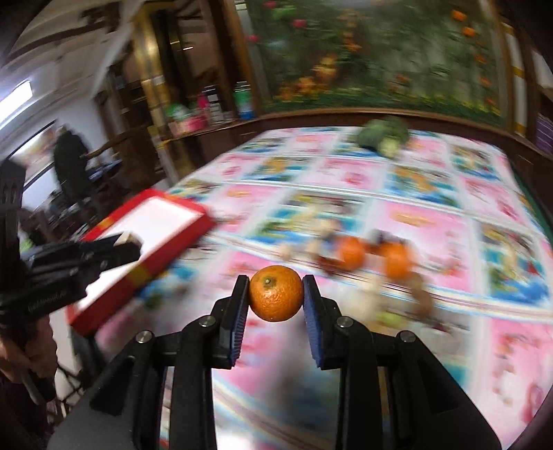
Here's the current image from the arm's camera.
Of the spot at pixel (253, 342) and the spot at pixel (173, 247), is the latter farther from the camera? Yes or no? yes
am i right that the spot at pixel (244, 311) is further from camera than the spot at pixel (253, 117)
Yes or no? no
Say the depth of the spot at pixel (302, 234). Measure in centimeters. ~25.1 centimetres
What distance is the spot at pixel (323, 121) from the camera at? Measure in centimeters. ~118.2 centimetres
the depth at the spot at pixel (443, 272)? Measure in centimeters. ~15.6 centimetres
